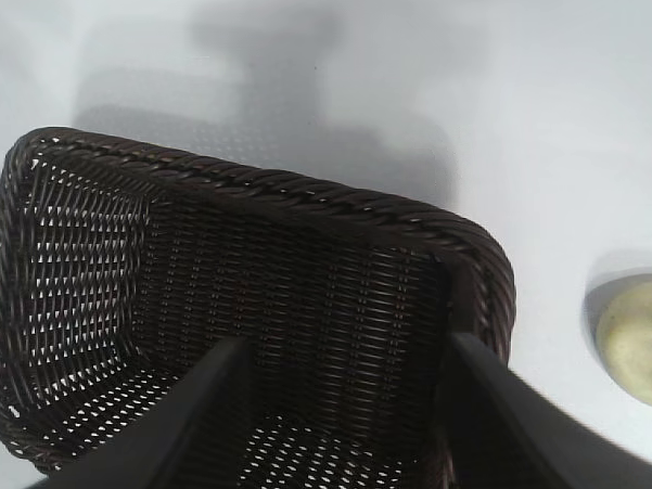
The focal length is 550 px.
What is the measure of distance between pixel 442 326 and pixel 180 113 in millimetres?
227

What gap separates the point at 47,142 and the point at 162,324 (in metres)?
0.143

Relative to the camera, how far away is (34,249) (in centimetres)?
33.7

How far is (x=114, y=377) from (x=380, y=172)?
0.739ft

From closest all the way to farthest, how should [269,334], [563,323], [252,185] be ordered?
[252,185], [563,323], [269,334]

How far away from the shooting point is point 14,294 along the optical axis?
0.335 meters

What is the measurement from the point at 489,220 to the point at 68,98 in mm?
318

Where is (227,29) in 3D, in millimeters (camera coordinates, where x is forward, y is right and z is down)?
(377, -67, -145)

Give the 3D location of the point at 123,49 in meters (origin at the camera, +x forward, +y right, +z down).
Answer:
(0.405, -0.146, -0.141)

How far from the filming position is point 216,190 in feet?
0.883

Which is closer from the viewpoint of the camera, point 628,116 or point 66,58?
point 628,116

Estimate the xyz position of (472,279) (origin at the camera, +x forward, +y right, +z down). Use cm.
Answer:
(22.2, 5.9, 1.4)

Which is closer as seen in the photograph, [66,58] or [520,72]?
[520,72]

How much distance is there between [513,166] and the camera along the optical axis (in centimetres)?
31.3

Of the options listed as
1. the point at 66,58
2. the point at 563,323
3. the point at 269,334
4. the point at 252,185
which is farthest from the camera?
the point at 66,58

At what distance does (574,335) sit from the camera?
303 mm

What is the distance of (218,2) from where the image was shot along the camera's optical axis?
0.379 m

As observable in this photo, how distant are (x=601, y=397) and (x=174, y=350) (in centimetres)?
26.6

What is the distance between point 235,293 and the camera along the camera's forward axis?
370mm

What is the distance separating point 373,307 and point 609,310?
5.02 inches

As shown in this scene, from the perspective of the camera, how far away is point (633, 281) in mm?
293

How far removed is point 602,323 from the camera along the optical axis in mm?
286

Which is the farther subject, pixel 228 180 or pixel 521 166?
pixel 521 166
